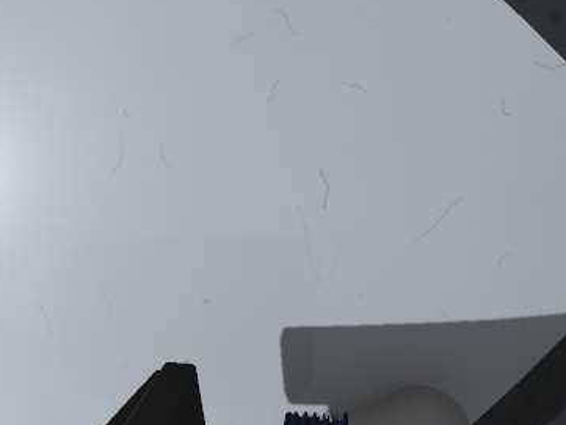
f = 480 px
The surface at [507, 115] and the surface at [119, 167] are 8.2 cm apart.
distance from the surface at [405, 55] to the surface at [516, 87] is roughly 2.3 cm
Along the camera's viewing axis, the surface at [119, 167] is 10.3 cm out.
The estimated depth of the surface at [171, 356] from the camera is 11.2 cm.
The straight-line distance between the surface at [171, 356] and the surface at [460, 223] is 7.4 cm.
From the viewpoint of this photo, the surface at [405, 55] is 8.9 cm away.
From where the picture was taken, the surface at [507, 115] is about 8.8 cm away.
